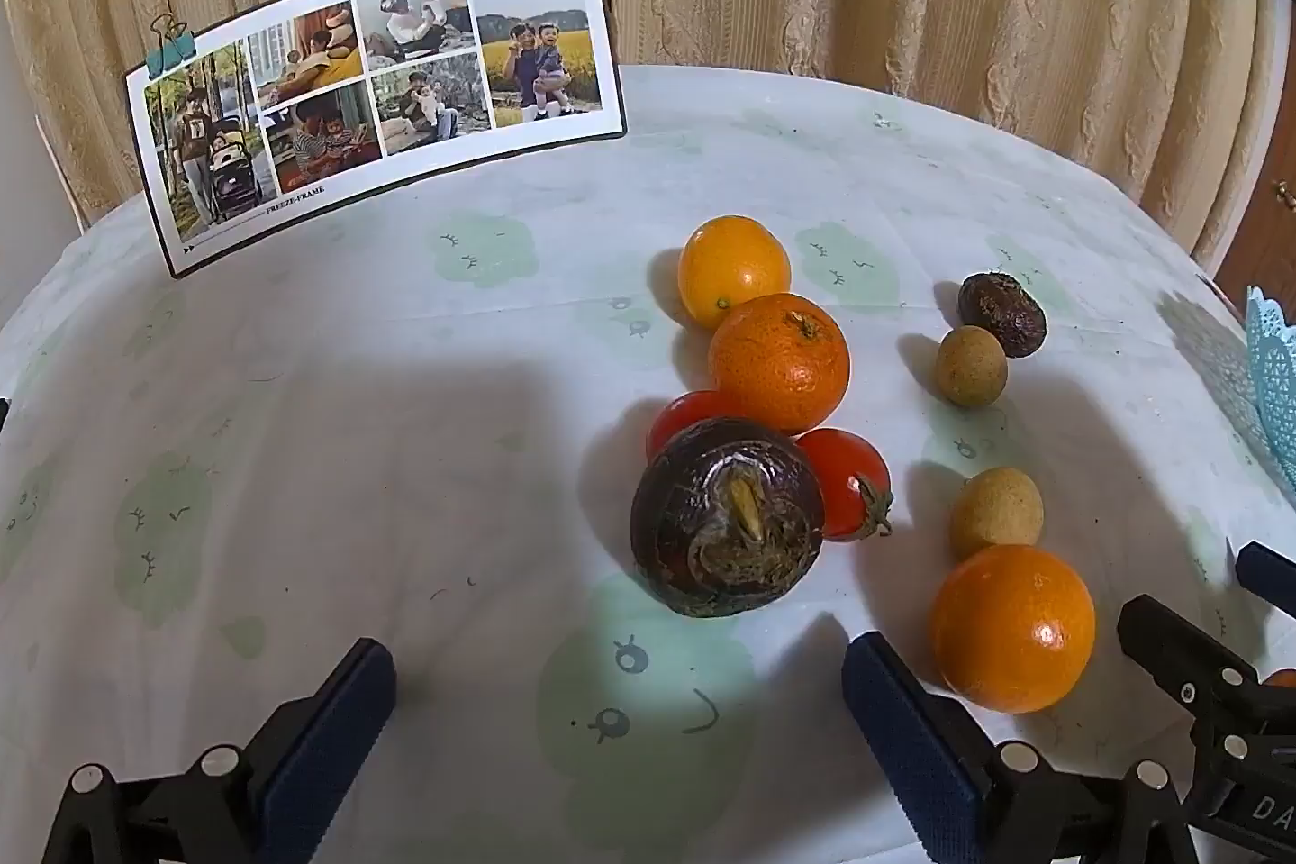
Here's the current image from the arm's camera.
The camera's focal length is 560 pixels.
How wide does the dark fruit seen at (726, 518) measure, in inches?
about 1.5 inches
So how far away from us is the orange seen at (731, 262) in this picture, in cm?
about 15.6 centimeters
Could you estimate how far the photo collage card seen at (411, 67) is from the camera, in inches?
about 9.0 inches
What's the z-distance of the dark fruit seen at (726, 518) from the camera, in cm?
about 9.7 centimeters
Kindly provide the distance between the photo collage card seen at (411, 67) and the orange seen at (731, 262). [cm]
about 23.5 centimeters
